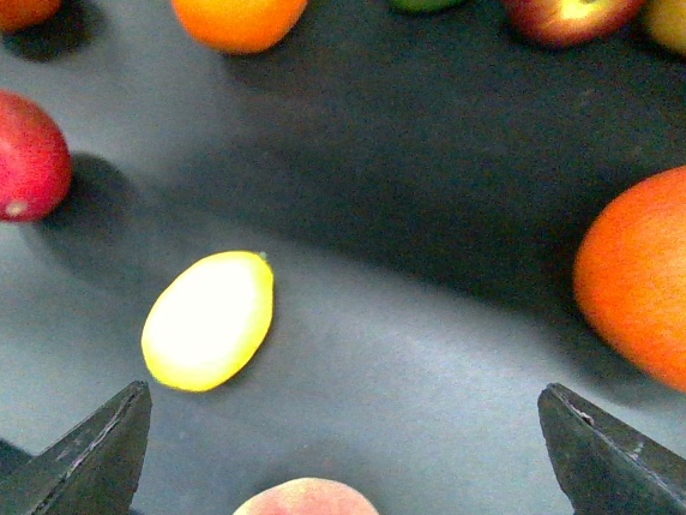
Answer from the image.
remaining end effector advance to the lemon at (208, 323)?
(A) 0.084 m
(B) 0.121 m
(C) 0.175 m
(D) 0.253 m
B

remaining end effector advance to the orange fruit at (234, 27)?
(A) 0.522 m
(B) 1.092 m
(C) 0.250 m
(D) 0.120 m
C

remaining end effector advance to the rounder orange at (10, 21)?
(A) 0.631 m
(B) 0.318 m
B

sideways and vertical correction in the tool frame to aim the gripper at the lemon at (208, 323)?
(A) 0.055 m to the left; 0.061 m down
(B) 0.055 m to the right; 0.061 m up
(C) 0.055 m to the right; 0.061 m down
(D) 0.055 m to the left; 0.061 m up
A

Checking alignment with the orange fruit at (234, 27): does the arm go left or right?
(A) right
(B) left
B

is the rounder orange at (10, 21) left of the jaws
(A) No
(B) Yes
B

